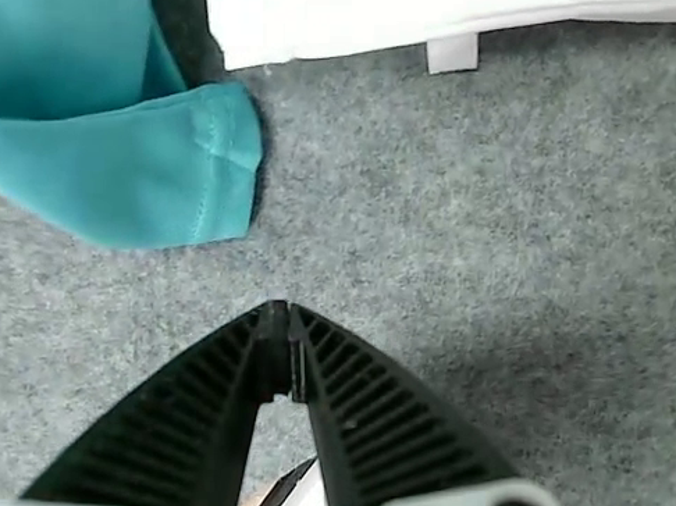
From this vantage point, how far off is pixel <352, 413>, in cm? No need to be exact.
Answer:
10cm.
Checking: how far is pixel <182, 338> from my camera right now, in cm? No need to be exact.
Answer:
22cm.
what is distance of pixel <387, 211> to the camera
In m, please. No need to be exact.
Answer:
0.20m.
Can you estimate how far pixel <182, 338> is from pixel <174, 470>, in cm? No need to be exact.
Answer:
14cm.
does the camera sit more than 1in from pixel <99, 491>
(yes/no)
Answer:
Yes.
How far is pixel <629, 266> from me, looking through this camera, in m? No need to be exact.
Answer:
0.21m.
